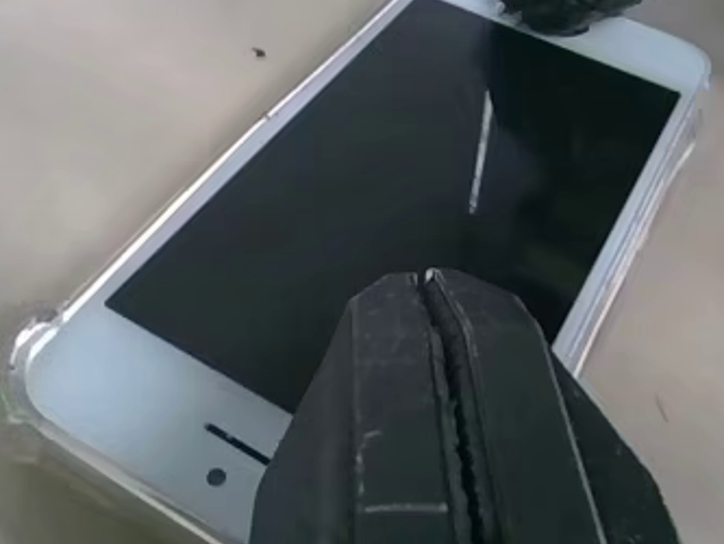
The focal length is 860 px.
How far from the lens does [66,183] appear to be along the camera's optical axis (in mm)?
124

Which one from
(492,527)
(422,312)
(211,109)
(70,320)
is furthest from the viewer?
(211,109)

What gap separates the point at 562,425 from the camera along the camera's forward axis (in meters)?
0.066

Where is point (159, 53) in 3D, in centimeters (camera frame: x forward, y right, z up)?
(14.3, -3.4, 3.7)

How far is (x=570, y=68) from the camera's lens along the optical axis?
0.150 meters

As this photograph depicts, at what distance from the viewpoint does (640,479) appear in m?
0.064

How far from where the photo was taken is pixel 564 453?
0.210ft

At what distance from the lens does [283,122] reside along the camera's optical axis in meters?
0.133

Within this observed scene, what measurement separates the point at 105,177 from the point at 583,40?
89mm

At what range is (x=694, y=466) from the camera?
113 millimetres

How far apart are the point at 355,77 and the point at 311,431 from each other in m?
0.085

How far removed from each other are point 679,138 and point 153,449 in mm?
101

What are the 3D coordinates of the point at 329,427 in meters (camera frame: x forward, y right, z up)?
(0.068, -0.003, -0.012)

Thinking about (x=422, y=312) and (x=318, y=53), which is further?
(x=318, y=53)

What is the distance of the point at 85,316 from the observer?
0.108 m

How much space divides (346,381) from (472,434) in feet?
0.043

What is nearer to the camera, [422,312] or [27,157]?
[422,312]
